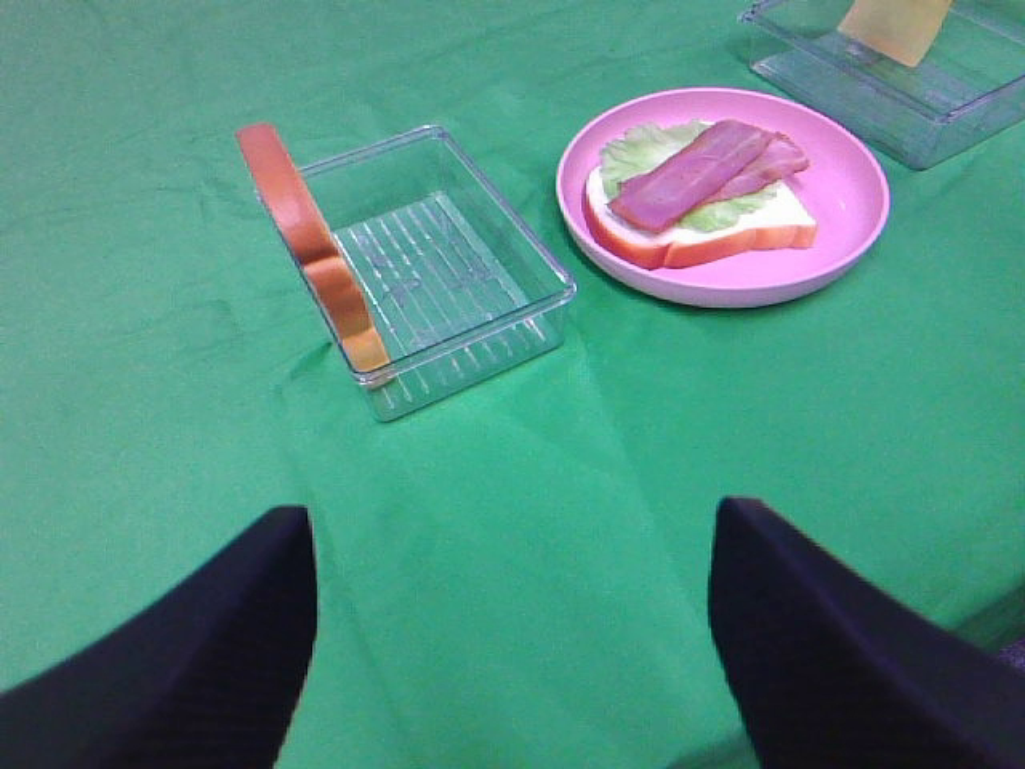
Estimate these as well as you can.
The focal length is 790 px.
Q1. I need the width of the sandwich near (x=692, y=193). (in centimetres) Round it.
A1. Approx. 14 centimetres

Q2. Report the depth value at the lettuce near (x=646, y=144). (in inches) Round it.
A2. Approx. 22 inches

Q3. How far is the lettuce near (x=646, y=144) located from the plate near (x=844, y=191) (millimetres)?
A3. Approx. 135 millimetres

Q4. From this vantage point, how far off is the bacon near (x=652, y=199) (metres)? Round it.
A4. Approx. 0.50 metres

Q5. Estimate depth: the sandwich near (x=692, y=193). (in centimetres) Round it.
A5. Approx. 50 centimetres

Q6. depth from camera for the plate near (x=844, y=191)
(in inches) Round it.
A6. Approx. 21 inches

